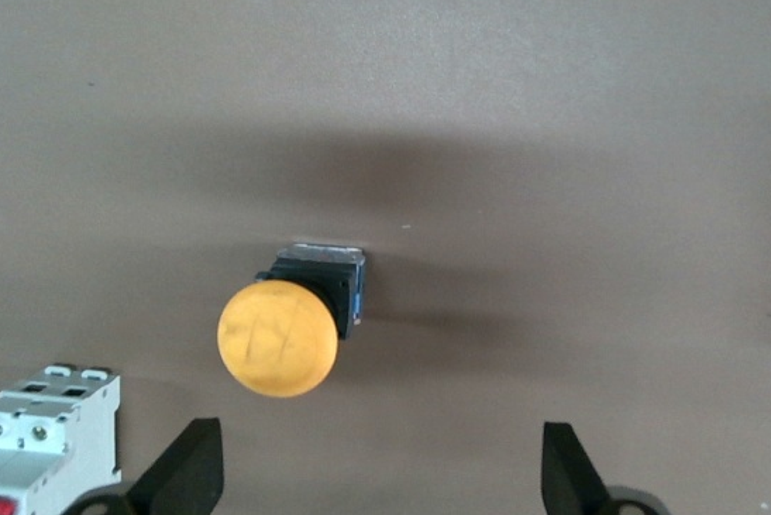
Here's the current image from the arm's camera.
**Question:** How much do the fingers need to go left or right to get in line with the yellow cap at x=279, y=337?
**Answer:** It comes to 35 mm left.

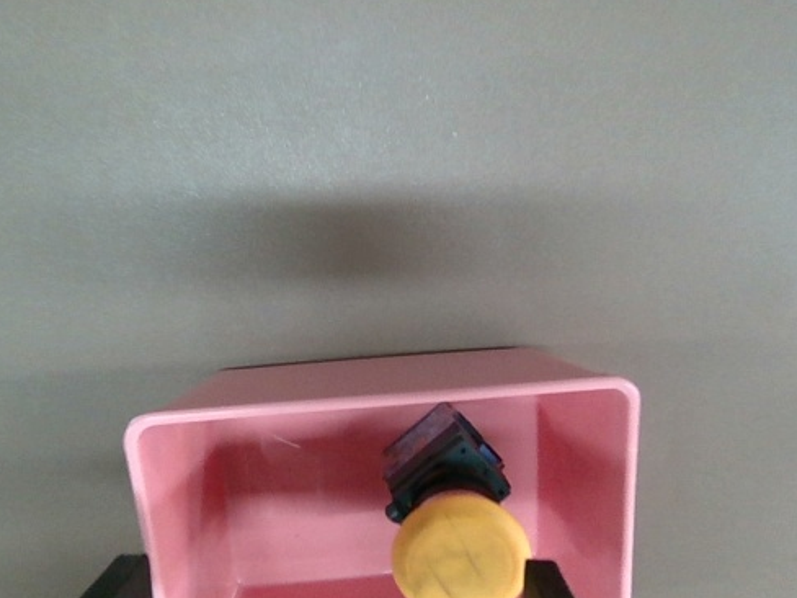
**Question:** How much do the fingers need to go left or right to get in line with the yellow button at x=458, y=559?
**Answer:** It comes to 31 mm right.

